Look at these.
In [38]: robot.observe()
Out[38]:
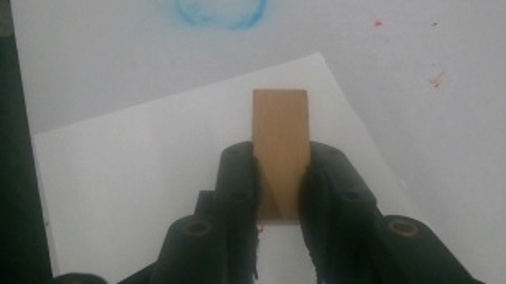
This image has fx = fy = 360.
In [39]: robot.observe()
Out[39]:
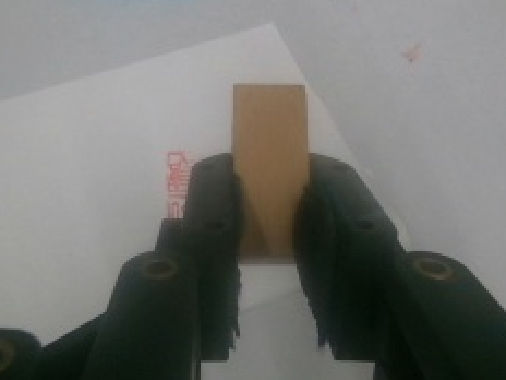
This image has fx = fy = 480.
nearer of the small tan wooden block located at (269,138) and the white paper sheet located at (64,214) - the small tan wooden block
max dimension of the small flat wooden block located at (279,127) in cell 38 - 35 millimetres
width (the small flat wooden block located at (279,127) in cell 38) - 15 millimetres
